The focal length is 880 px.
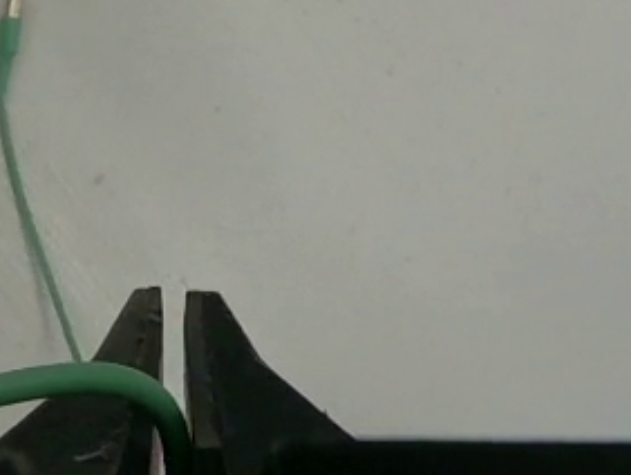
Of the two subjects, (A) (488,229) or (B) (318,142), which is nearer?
(B) (318,142)

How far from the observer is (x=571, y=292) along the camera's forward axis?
1.611ft

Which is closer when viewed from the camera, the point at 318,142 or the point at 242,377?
the point at 242,377

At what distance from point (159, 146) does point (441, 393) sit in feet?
0.62

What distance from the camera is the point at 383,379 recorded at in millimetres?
442

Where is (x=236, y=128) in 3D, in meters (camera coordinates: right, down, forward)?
(-0.037, -0.050, 0.405)

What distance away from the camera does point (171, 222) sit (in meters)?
0.39

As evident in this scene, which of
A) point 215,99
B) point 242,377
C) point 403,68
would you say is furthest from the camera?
point 403,68

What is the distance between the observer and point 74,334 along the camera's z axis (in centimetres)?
37.3

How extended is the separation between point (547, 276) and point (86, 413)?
1.368 feet

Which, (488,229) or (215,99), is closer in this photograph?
(215,99)

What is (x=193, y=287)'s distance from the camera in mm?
397

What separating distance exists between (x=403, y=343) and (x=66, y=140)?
0.19m

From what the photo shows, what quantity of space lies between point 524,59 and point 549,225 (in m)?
0.09

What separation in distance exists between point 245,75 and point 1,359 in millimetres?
168

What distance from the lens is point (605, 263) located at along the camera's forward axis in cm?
50.1

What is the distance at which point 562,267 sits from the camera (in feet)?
1.60

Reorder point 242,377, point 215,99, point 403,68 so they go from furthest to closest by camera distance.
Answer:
point 403,68, point 215,99, point 242,377

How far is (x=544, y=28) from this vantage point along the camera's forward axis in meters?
0.48

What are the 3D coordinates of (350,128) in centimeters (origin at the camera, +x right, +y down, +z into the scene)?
(1.6, -5.3, 43.1)

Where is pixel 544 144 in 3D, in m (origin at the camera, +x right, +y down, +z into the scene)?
(0.119, -0.050, 0.483)

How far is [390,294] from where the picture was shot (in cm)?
44.2
